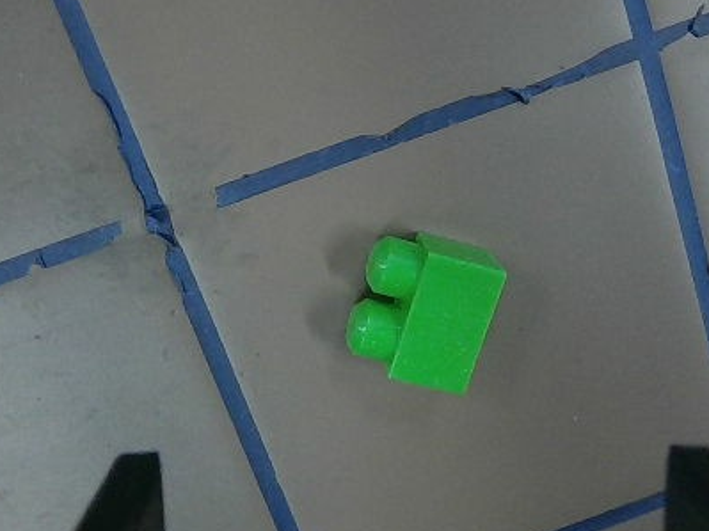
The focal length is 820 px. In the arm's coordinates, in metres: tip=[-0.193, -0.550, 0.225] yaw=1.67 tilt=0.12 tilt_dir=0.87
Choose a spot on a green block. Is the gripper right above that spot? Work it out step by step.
Green block: at (430, 309)
Spot straight below the gripper: (334, 207)
Offset right in the picture: about 0.041 m
Offset up in the picture: about -0.042 m
Picture right, in the arm's axes = (cos(yaw), sin(yaw)) = (cos(1.67), sin(1.67)) = (-0.099, 0.995)
Picture up, in the arm's axes = (-sin(yaw), cos(yaw)) = (-0.995, -0.099)
Move = offset right * picture right + offset up * picture up = 0.041 * (-0.099, 0.995) + (-0.042) * (-0.995, -0.099) = (0.038, 0.045) m
New position = tip + move = (-0.193, -0.550) + (0.038, 0.045) = (-0.155, -0.505) m
Distance to move = sqrt(0.038^2 + 0.045^2) = 0.059 m
Lined up (within 0.02 m)? 0.059 >= 0.02, so no
